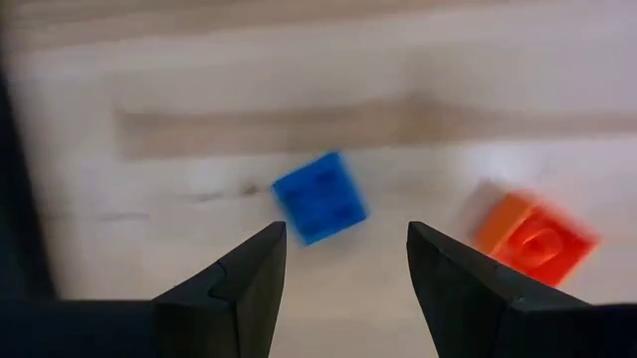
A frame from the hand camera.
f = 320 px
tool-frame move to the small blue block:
1 cm to the left, then 0 cm up, then 3 cm forward.
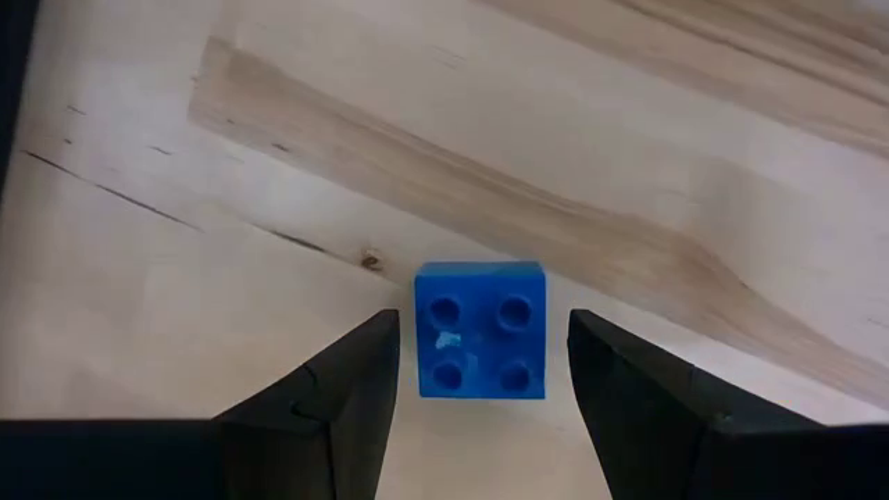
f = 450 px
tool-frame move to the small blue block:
0 cm to the left, then 1 cm up, then 0 cm back.
